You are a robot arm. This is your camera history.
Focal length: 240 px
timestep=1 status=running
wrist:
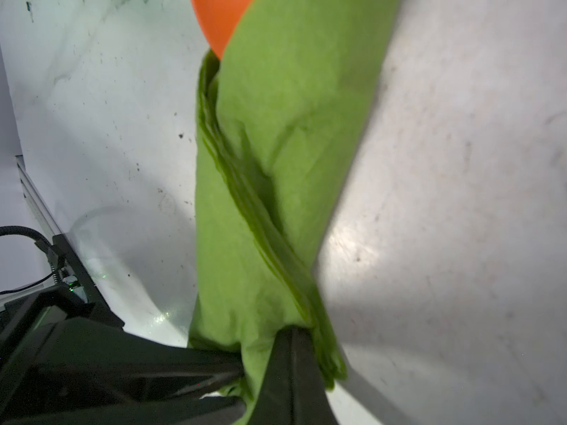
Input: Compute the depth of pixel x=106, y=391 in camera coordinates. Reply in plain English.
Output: Relative to the camera, pixel x=106, y=391 sits at a depth of 4.3 in.
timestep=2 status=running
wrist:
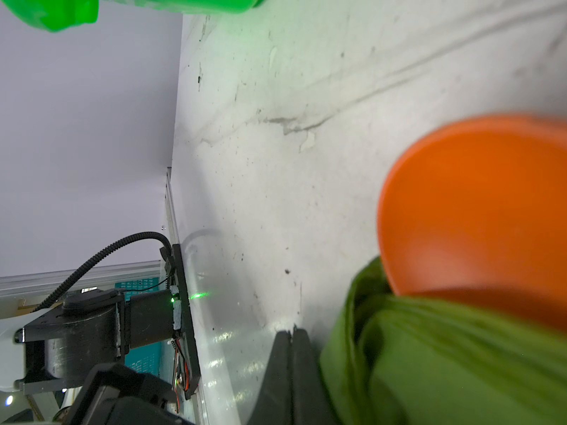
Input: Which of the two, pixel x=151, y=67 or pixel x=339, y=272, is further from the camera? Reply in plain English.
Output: Of the pair pixel x=151, y=67 and pixel x=339, y=272, the one farther out is pixel x=151, y=67.
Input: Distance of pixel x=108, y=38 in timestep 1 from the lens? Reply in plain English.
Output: The distance from the camera to pixel x=108, y=38 in timestep 1 comes out to 5.5 in.
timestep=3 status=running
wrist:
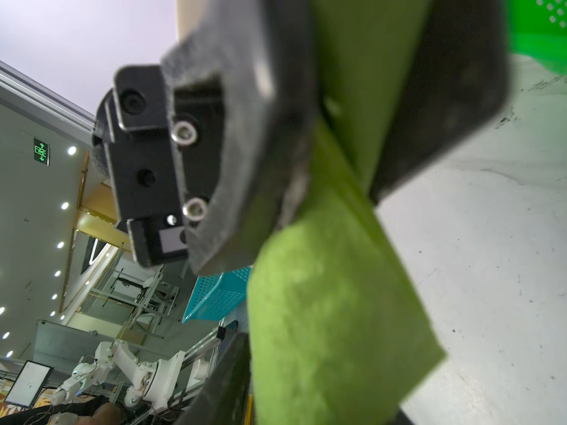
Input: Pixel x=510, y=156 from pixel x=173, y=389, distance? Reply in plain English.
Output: The vector from pixel x=510, y=156 to pixel x=173, y=389 has a length of 38.8 in.
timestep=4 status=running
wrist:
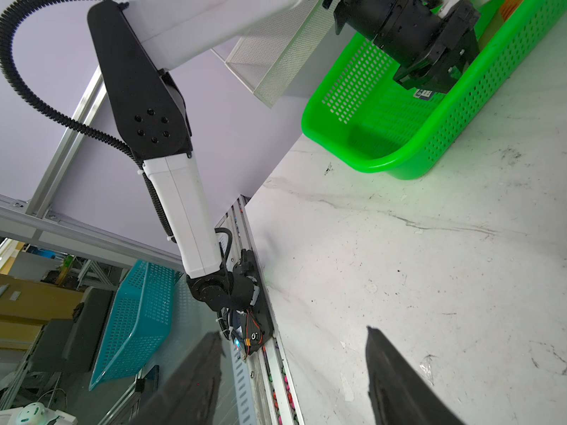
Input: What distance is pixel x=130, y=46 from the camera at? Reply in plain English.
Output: The image puts pixel x=130, y=46 at a depth of 8.3 in.
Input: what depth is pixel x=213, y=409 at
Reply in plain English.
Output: Pixel x=213, y=409 appears at a camera distance of 3.5 in.
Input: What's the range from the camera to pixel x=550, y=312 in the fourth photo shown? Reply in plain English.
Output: Pixel x=550, y=312 in the fourth photo shown appears at a camera distance of 7.9 in.
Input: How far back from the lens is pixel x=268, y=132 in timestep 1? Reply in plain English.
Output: Pixel x=268, y=132 in timestep 1 lies at roughly 2.5 in from the camera.
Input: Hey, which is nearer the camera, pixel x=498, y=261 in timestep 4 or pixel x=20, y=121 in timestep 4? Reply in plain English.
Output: Comparing how far pixel x=498, y=261 in timestep 4 and pixel x=20, y=121 in timestep 4 are from the camera, the nearer is pixel x=498, y=261 in timestep 4.
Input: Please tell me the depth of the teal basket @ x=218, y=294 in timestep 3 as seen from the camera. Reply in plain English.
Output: The teal basket @ x=218, y=294 in timestep 3 sits 24.4 in from the camera.
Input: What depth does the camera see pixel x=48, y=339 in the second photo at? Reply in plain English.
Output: The image puts pixel x=48, y=339 in the second photo at a depth of 9.8 in.
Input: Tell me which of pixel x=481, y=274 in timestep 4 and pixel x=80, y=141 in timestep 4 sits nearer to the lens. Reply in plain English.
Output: Looking at pixel x=481, y=274 in timestep 4 and pixel x=80, y=141 in timestep 4, what sits nearer the lens is pixel x=481, y=274 in timestep 4.
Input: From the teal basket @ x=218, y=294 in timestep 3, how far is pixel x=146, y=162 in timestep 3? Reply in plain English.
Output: The straight-line distance between the teal basket @ x=218, y=294 in timestep 3 and pixel x=146, y=162 in timestep 3 is 23.1 in.
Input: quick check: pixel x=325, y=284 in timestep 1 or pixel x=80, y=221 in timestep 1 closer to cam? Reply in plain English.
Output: Looking at pixel x=325, y=284 in timestep 1 and pixel x=80, y=221 in timestep 1, the camera sits closer to pixel x=325, y=284 in timestep 1.
